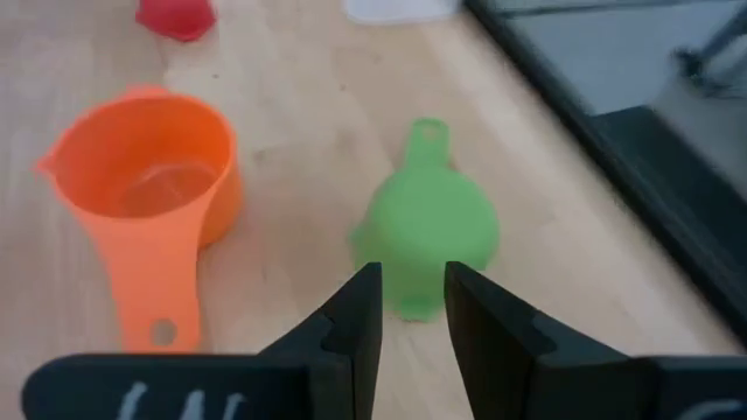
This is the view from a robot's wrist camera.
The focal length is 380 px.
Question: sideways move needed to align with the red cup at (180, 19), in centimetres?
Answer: 16.4 cm left

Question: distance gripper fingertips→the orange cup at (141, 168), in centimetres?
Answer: 19.0 cm

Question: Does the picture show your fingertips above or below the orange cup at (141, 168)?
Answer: below

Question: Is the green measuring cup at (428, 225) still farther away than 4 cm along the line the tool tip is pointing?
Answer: yes

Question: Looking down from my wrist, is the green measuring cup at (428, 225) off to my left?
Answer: no

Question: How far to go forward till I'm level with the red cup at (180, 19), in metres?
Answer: 0.236 m

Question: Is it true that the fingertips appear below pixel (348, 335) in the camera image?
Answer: no

